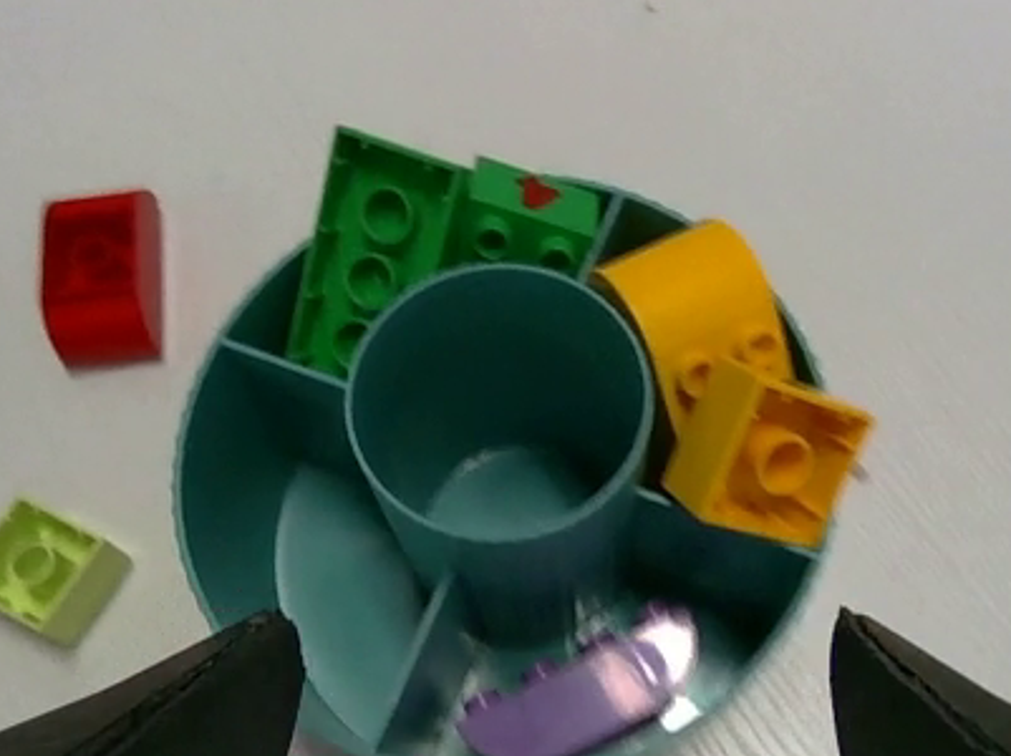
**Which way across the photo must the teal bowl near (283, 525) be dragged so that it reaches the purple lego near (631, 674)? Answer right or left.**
right

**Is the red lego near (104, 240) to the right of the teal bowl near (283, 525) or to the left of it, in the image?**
left

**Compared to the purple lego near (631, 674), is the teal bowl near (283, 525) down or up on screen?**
up

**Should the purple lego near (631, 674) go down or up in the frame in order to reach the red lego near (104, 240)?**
up

